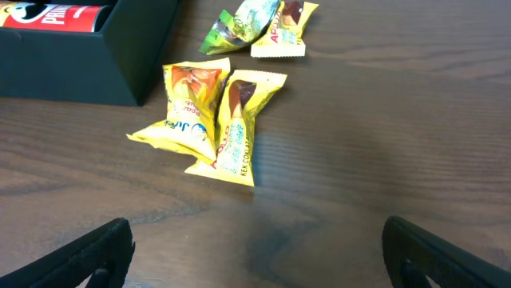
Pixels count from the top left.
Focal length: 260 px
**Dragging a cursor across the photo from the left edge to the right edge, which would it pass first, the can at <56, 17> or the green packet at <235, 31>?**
the can

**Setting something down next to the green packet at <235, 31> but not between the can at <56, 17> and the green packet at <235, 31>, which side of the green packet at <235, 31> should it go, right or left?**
right

